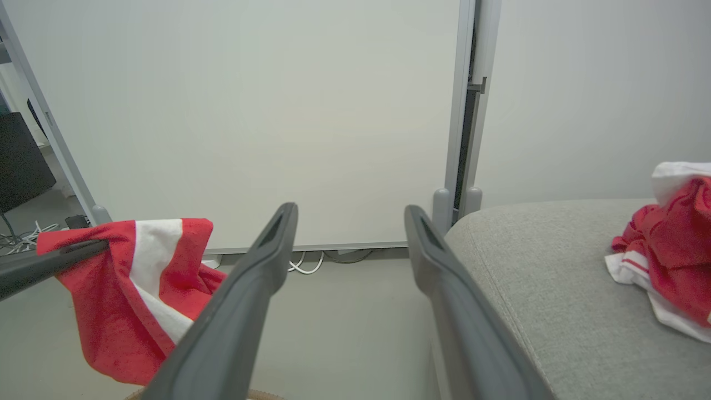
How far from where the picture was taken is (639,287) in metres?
0.23

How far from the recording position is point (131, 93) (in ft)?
1.99

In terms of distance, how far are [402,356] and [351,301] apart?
18.7 centimetres

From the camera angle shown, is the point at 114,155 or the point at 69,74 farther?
the point at 114,155

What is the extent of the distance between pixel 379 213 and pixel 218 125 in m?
0.45

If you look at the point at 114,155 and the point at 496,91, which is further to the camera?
the point at 114,155

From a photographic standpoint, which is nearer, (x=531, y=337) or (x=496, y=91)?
(x=531, y=337)

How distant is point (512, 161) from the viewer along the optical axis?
652 mm

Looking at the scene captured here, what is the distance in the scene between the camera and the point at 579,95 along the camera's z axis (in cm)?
56.8

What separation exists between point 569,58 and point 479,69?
7.10 inches

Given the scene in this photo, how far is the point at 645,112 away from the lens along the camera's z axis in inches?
22.57

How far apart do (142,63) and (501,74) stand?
773mm

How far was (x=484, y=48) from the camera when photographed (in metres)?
0.54

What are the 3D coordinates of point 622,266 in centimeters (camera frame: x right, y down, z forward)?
(24.4, 6.2, 23.4)

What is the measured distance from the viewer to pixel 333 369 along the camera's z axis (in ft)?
1.81

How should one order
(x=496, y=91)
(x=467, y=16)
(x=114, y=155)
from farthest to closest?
(x=114, y=155) > (x=496, y=91) > (x=467, y=16)

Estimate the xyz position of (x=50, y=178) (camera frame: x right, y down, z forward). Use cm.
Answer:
(-191.5, -12.6, 163.5)

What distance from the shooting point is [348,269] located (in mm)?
806

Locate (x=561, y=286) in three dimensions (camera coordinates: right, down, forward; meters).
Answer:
(0.198, 0.083, 0.251)

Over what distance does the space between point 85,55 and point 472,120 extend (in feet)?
2.88

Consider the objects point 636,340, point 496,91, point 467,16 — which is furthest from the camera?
point 496,91

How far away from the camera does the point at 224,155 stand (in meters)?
0.67

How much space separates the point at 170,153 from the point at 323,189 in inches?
15.36
